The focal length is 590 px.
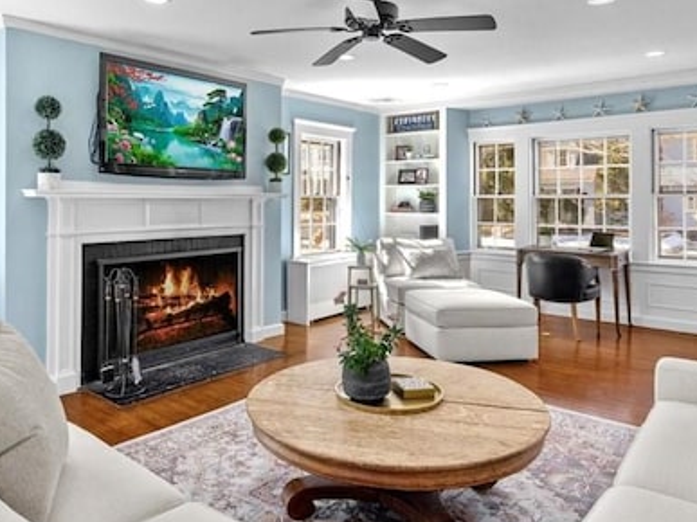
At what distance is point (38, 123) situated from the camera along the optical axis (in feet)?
11.8

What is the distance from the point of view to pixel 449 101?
6639mm

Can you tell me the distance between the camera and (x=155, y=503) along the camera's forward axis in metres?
1.57

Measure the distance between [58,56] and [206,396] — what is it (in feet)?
7.95

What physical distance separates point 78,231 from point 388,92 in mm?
3518

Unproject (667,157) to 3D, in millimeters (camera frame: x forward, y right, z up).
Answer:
(5876, 3049, 1012)

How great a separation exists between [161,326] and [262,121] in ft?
6.51

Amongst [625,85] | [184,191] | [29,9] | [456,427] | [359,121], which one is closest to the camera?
[456,427]

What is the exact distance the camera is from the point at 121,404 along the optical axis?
361 centimetres

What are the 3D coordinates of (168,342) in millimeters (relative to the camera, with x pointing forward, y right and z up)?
(4582, -1423, -638)

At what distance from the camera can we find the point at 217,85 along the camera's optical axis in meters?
4.66

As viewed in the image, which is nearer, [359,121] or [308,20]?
[308,20]

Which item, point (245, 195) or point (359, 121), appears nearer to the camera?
point (245, 195)

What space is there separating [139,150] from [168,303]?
1.22 m

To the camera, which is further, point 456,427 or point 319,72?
point 319,72

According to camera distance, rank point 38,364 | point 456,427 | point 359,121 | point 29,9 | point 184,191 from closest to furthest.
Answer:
point 38,364, point 456,427, point 29,9, point 184,191, point 359,121

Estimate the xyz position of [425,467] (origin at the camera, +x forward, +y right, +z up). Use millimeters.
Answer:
(1923, 237, -644)

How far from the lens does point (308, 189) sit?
6.28 meters

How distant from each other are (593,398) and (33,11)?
4170 mm

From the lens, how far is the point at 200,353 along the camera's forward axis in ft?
15.2

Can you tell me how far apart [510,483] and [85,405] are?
8.23ft

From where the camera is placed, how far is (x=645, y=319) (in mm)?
5994

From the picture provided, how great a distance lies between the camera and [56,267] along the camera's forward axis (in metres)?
3.73
